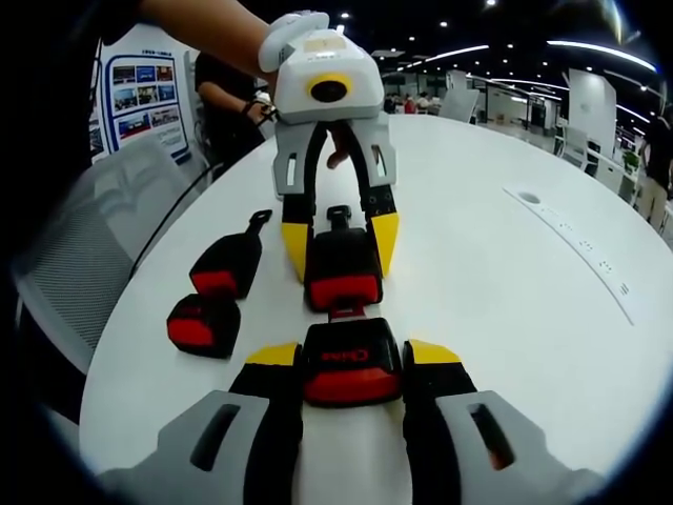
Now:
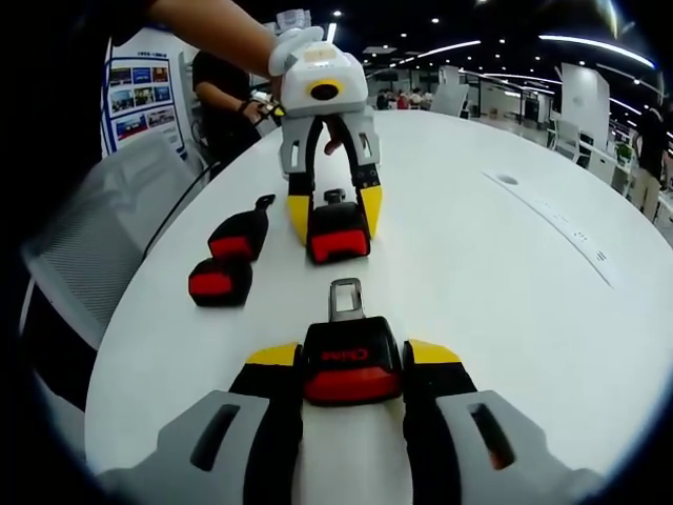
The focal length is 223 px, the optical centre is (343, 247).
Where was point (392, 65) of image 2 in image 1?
[400, 69]
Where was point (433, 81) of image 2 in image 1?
[440, 86]
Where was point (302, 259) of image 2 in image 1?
[299, 298]
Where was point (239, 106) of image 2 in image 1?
[243, 107]
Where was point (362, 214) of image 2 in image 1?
[373, 250]
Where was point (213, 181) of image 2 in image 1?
[211, 188]
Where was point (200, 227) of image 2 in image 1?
[193, 243]
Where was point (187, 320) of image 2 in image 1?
[170, 363]
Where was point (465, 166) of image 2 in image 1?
[483, 180]
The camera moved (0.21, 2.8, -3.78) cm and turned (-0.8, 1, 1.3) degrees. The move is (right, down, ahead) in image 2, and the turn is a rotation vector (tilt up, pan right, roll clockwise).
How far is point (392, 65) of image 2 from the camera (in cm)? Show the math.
Match in image 1: (400, 69)
Lens distortion: too large to triangulate
Depth ≈ 485.2 cm
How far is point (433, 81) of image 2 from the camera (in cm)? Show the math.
Match in image 1: (440, 86)
Lens distortion: too large to triangulate
Depth ≈ 470.4 cm
